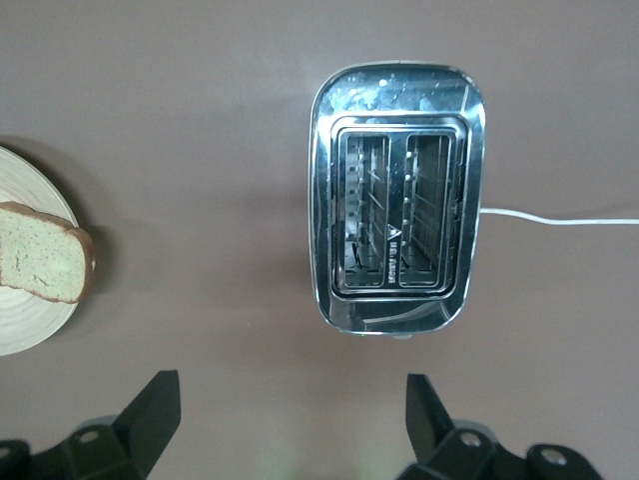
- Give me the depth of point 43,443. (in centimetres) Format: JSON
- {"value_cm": 62.9}
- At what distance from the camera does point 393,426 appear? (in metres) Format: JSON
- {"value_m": 0.627}
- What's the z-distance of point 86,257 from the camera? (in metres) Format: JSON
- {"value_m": 0.491}
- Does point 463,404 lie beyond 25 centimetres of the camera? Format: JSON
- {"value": true}
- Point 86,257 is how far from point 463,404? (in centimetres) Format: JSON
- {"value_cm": 59.5}
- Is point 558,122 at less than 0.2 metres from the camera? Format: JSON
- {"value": false}
